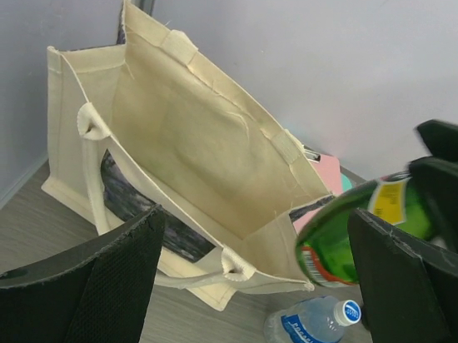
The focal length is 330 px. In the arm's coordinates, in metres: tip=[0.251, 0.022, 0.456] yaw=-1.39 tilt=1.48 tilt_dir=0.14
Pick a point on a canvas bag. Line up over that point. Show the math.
Canvas bag: at (151, 126)
Going straight down, the gripper lands at: (135, 340)
Gap right in the picture ≈ -0.055 m (as if seen from straight overhead; perspective puts the point's pixel right of the landing spot)
Gap up in the picture ≈ 0.302 m
Picture right, in the arm's axes = (cos(yaw), sin(yaw)) = (cos(-1.39), sin(-1.39)) = (0.180, -0.984)
Picture up, in the arm's axes = (-sin(yaw), cos(yaw)) = (0.984, 0.180)
Move = gap right · picture right + gap up · picture up = -0.055 · (0.180, -0.984) + 0.302 · (0.984, 0.180) = (0.287, 0.108) m
New position = tip + move = (0.251, 0.022) + (0.287, 0.108) = (0.538, 0.130) m
Distance to move = √(0.287² + 0.108²) = 0.307 m
Lined up to begin with (within 0.02 m)? 0.307 ≥ 0.02, so no
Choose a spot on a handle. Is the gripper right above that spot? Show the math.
Handle: at (93, 128)
Going straight down, the gripper lands at: (135, 340)
Gap right in the picture ≈ -0.105 m
Gap up in the picture ≈ 0.143 m
Picture right, in the arm's axes = (cos(yaw), sin(yaw)) = (cos(-1.39), sin(-1.39)) = (0.180, -0.984)
Picture up, in the arm's axes = (-sin(yaw), cos(yaw)) = (0.984, 0.180)
Move = gap right · picture right + gap up · picture up = -0.105 · (0.180, -0.984) + 0.143 · (0.984, 0.180) = (0.122, 0.129) m
New position = tip + move = (0.251, 0.022) + (0.122, 0.129) = (0.373, 0.151) m
Distance to move = √(0.122² + 0.129²) = 0.178 m
Lined up (within 0.02 m)? 0.178 ≥ 0.02, so no
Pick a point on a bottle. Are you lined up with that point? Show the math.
Bottle: at (313, 324)
Going straight down, the gripper lands at: (135, 340)
Gap right in the picture ≈ 0.215 m
Gap up in the picture ≈ 0.016 m
Picture right, in the arm's axes = (cos(yaw), sin(yaw)) = (cos(-1.39), sin(-1.39)) = (0.180, -0.984)
Picture up, in the arm's axes = (-sin(yaw), cos(yaw)) = (0.984, 0.180)
Move = gap right · picture right + gap up · picture up = 0.215 · (0.180, -0.984) + 0.016 · (0.984, 0.180) = (0.054, -0.209) m
New position = tip + move = (0.251, 0.022) + (0.054, -0.209) = (0.305, -0.187) m
Distance to move = √(0.054² + (-0.209)²) = 0.216 m
Lined up (within 0.02 m)? 0.216 ≥ 0.02, so no
